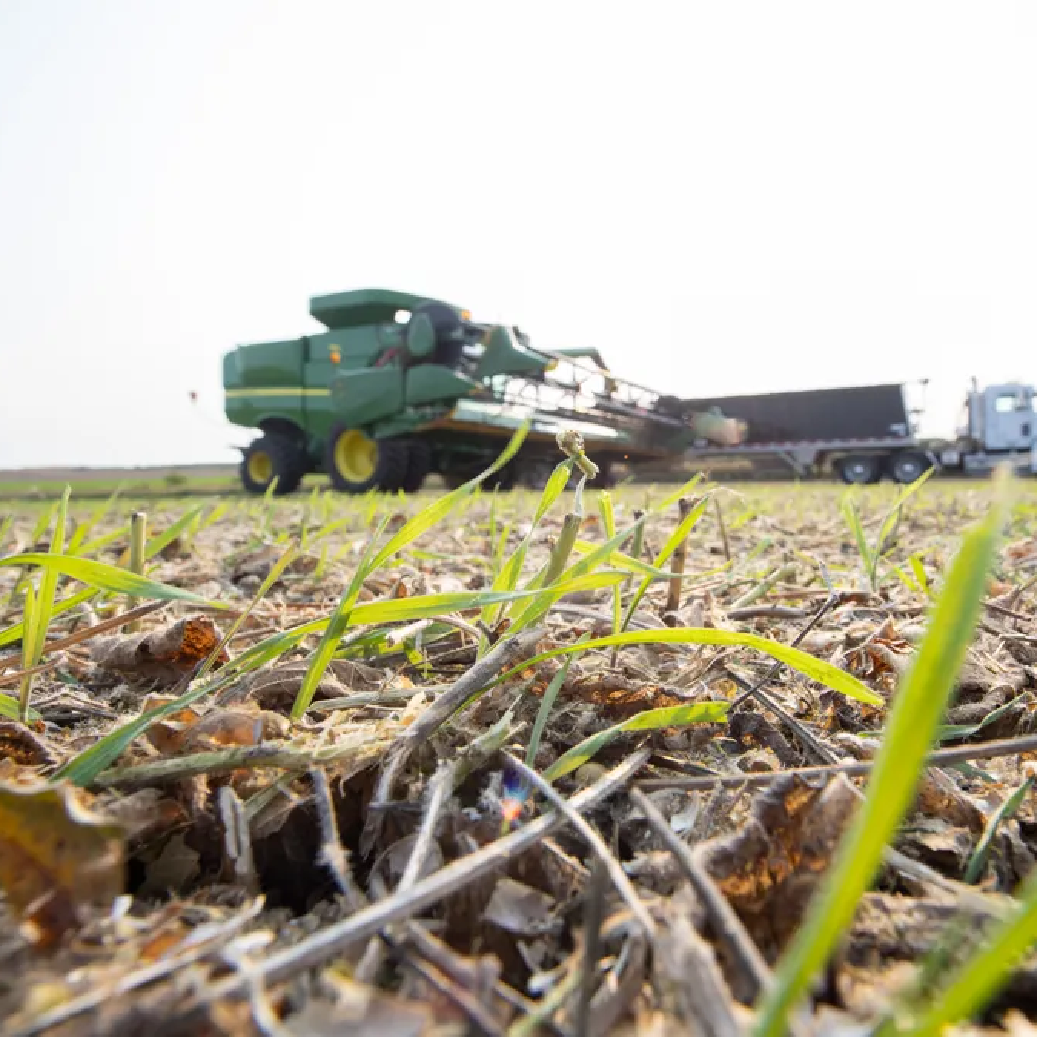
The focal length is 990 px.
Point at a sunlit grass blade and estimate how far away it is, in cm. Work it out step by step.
Pixel: (275, 652)
Endpoints: (59, 773), (607, 575)
Size in pixels = √((607 - 59)² + (773 - 575)²) = 583 px
Real size ≈ 18.2 cm
Depth = focal length · real size / size in pixels = 990 · 18.2 / 583 = 30.9 cm
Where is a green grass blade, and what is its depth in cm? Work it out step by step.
Pixel: (888, 773)
Endpoints: (778, 1034), (1005, 496)
Size in pixels = √((1005 - 778)² + (1034 - 496)²) = 584 px
Real size ≈ 8.9 cm
Depth = focal length · real size / size in pixels = 990 · 8.9 / 584 = 15.1 cm
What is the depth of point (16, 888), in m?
0.217
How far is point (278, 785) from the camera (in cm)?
27.2
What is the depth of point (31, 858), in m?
0.218
